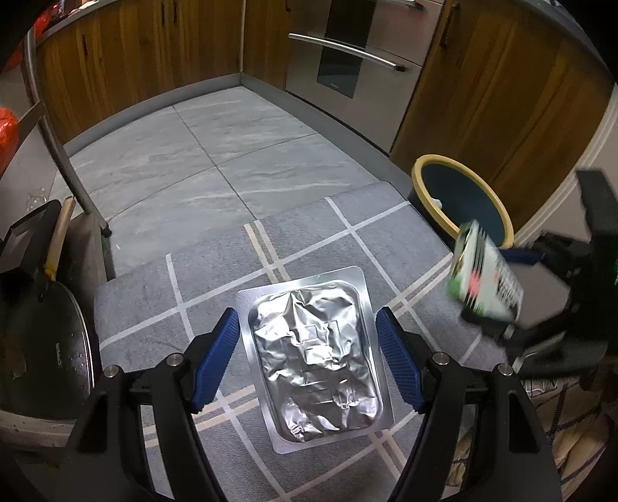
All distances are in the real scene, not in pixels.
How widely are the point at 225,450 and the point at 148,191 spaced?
2.455 feet

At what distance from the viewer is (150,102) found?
874 millimetres

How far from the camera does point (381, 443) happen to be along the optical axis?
0.608 feet

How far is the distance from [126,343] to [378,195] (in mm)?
427

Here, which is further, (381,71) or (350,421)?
(381,71)

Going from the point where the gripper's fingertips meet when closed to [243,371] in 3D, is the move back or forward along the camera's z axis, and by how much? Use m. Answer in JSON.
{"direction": "forward", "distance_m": 0.089}

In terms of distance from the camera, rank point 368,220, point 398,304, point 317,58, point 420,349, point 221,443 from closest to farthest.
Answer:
point 420,349
point 221,443
point 398,304
point 368,220
point 317,58

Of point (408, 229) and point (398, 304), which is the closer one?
point (398, 304)

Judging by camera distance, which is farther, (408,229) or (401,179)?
(401,179)

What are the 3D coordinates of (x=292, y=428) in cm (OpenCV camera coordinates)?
(-0.7, 8.6, 9.3)

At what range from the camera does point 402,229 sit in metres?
0.347

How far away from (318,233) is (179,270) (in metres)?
0.191

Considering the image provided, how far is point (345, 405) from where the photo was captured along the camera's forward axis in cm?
9.9

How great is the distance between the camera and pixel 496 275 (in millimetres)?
158

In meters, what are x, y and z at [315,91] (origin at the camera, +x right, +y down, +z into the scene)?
(0.037, -0.626, 0.766)

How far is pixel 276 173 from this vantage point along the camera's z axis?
72.6cm

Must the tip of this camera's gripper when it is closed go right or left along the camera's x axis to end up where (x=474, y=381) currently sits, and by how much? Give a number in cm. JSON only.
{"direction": "right", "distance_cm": 6.2}

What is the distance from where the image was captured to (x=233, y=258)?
0.288 meters

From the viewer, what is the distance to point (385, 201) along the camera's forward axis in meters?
0.375

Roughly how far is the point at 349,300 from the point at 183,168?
0.796 meters

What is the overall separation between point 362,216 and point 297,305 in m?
0.262

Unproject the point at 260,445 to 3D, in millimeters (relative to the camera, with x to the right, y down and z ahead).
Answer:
(-45, 192, 177)

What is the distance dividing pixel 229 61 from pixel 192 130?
583 millimetres

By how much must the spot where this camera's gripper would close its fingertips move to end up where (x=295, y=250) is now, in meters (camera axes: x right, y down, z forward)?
(-0.013, -0.038, 0.175)

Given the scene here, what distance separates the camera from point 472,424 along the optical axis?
19.3cm

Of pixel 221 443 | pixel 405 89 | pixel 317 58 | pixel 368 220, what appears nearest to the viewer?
pixel 221 443

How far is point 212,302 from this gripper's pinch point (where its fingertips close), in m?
0.165
